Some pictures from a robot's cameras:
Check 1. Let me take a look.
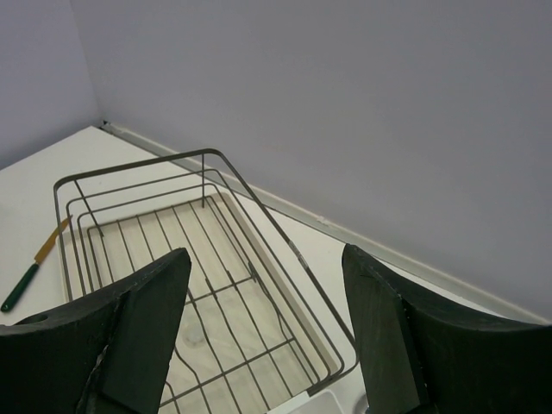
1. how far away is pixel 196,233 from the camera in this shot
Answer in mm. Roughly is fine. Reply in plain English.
Along the camera's viewing axis, pixel 196,233 is 567 millimeters out.
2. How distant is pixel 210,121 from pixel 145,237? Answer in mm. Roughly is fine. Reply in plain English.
The Euclidean distance from pixel 145,237 to pixel 210,121 measures 275 millimeters.
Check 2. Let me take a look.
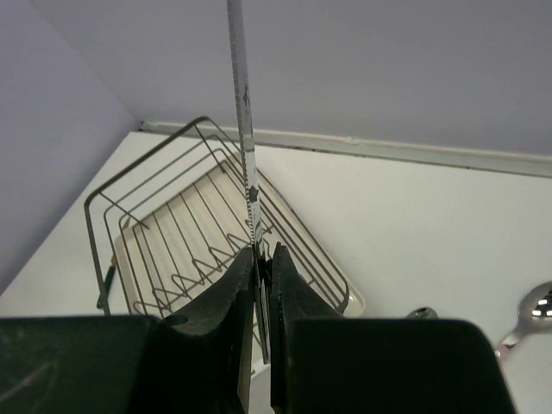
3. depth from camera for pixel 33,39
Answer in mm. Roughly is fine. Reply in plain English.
Pixel 33,39 has a depth from the camera of 704 millimeters.
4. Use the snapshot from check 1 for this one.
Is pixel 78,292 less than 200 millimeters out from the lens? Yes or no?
No.
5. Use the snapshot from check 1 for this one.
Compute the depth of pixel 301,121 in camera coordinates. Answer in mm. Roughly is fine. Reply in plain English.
The camera's distance to pixel 301,121 comes out to 585 millimeters.
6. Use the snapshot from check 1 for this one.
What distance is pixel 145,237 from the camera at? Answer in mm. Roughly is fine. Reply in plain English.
Pixel 145,237 lies at roughly 544 millimeters from the camera.
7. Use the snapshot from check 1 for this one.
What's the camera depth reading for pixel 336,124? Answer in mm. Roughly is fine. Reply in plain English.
The range from the camera to pixel 336,124 is 556 millimeters.
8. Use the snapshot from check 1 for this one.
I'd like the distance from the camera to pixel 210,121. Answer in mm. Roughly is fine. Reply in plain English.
The z-distance from the camera to pixel 210,121 is 689 millimeters.
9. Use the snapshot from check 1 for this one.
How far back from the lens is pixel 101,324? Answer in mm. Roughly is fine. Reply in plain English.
The depth of pixel 101,324 is 76 millimeters.
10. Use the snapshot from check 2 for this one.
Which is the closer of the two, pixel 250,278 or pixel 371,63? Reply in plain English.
Depth-wise, of pixel 250,278 and pixel 371,63, the nearer is pixel 250,278.
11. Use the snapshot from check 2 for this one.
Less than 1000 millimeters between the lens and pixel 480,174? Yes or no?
Yes.
